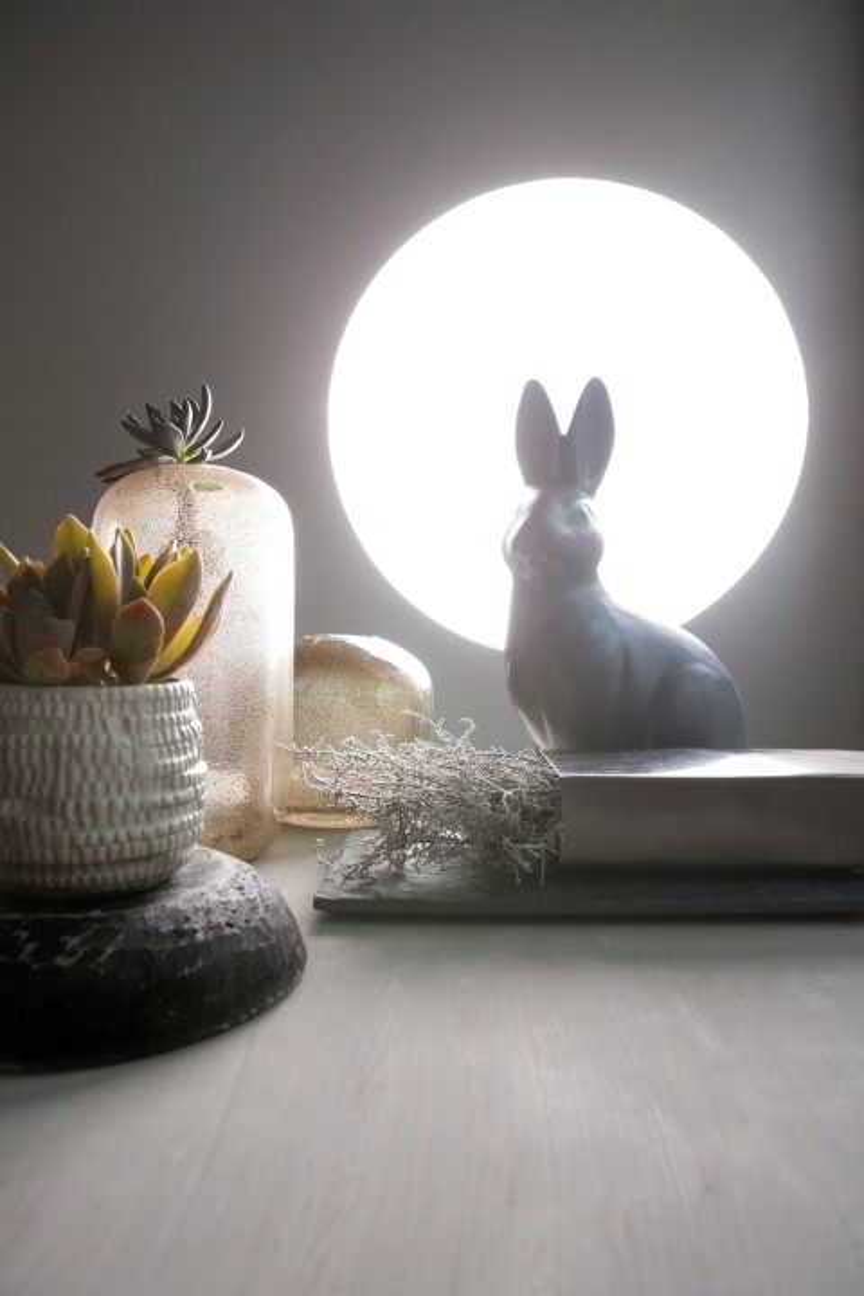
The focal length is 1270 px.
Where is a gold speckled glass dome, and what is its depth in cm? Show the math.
Position in the image: (350, 710)
Edge pixels: (296, 825), (384, 639)
Span in pixels = sqrt((384 - 296)**2 + (825 - 639)**2) = 206 px
True span ~ 15.2 cm
Distance from the camera = focal length * true span / span in pixels = 1270 * 15.2 / 206 = 93.7 cm
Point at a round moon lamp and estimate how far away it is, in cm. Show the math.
Position in the image: (567, 333)
Edge pixels: (330, 416), (801, 377)
Span in pixels = sqrt((801 - 330)**2 + (416 - 377)**2) = 473 px
True span ~ 42.1 cm
Distance from the camera = focal length * true span / span in pixels = 1270 * 42.1 / 473 = 113.0 cm
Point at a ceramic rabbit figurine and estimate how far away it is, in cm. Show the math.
Position in the image: (580, 620)
Edge pixels: (522, 396), (641, 746)
Span in pixels = sqrt((641 - 522)**2 + (746 - 396)**2) = 370 px
True span ~ 24.4 cm
Distance from the camera = focal length * true span / span in pixels = 1270 * 24.4 / 370 = 83.8 cm
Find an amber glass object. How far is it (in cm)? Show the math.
Position in the image: (242, 634)
Edge pixels: (198, 465), (267, 843)
Span in pixels = sqrt((267 - 198)**2 + (843 - 465)**2) = 384 px
True span ~ 24.5 cm
Distance from the camera = focal length * true span / span in pixels = 1270 * 24.5 / 384 = 81.0 cm
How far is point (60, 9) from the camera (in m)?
1.132
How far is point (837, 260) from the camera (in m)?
1.121
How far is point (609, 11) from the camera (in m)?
1.137
